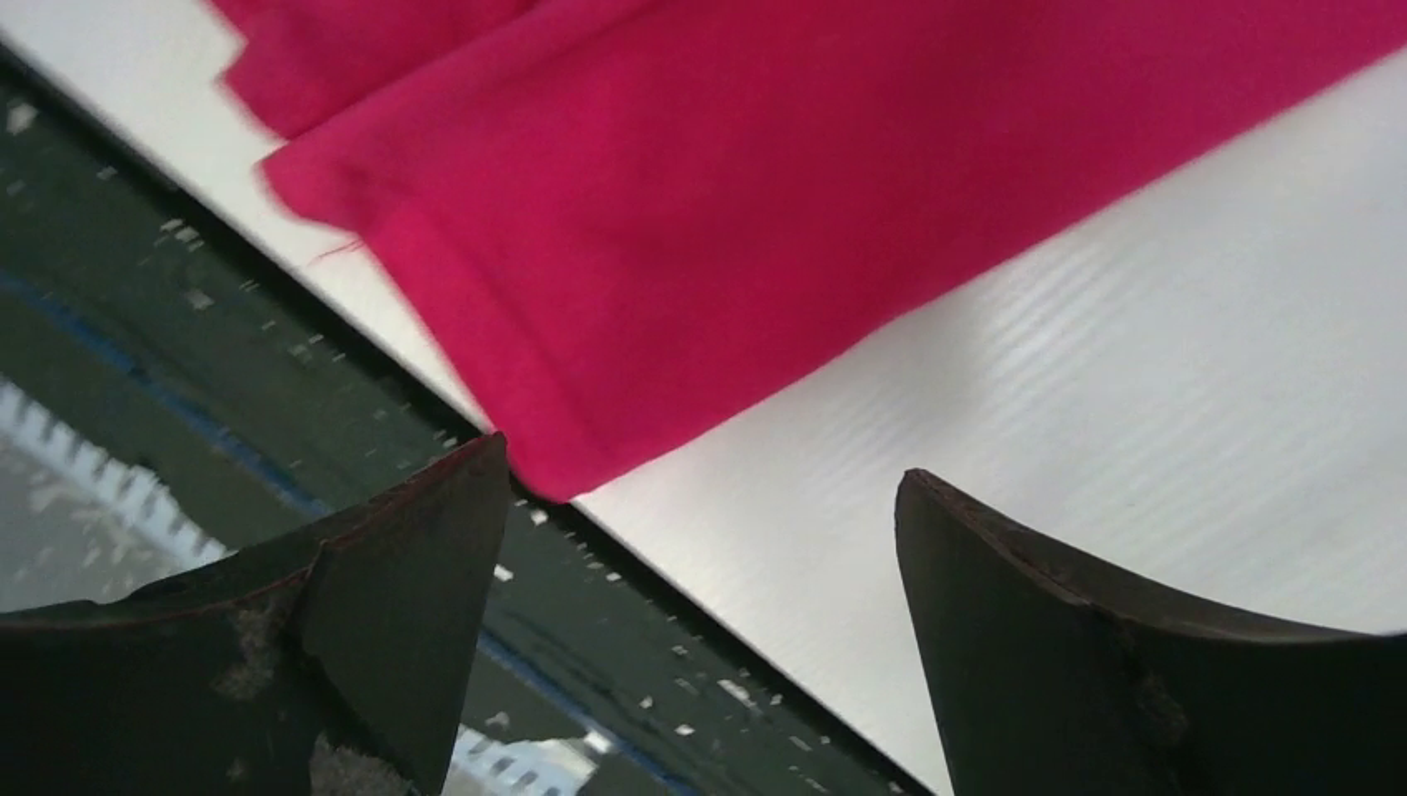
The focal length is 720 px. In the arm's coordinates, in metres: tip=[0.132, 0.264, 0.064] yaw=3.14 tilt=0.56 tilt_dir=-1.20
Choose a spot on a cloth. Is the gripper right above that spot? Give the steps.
Cloth: at (661, 189)
Where the gripper would land: (736, 401)
Offset right in the image ≈ -0.019 m
Offset up in the image ≈ 0.054 m
Image right, in the arm's axes = (cos(yaw), sin(yaw)) = (cos(3.14), sin(3.14)) = (-1.000, 0.002)
Image up, in the arm's axes = (-sin(yaw), cos(yaw)) = (-0.002, -1.000)
Move = offset right × image right + offset up × image up = -0.019 × (-1.000, 0.002) + 0.054 × (-0.002, -1.000) = (0.019, -0.054) m
Target = tip + move = (0.132, 0.264) + (0.019, -0.054) = (0.151, 0.210) m
Distance to move = √(0.019² + (-0.054)²) = 0.057 m
Lined up (within 0.02 m)? 0.057 ≥ 0.02, so no
